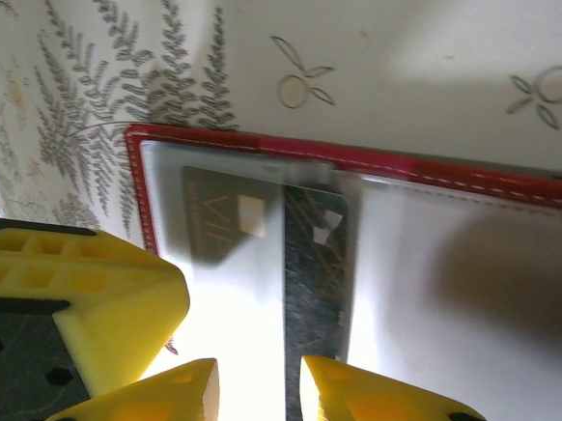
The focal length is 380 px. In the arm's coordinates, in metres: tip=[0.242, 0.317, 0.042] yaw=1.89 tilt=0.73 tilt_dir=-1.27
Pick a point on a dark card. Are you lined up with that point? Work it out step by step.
Dark card: pixel (316, 261)
Where the gripper would land if it went straight down: (316, 325)
Offset right in the image ≈ -0.001 m
Offset up in the image ≈ 0.022 m
Image right, in the arm's axes = (cos(yaw), sin(yaw)) = (cos(1.89), sin(1.89)) = (-0.314, 0.949)
Image up, in the arm's axes = (-sin(yaw), cos(yaw)) = (-0.949, -0.314)
Move = offset right × image right + offset up × image up = -0.001 × (-0.314, 0.949) + 0.022 × (-0.949, -0.314) = (-0.021, -0.008) m
Target = tip + move = (0.242, 0.317) + (-0.021, -0.008) = (0.221, 0.309) m
Length of the move = √((-0.021)² + (-0.008)²) = 0.022 m
Lined up (within 0.02 m)? 0.022 ≥ 0.02, so no
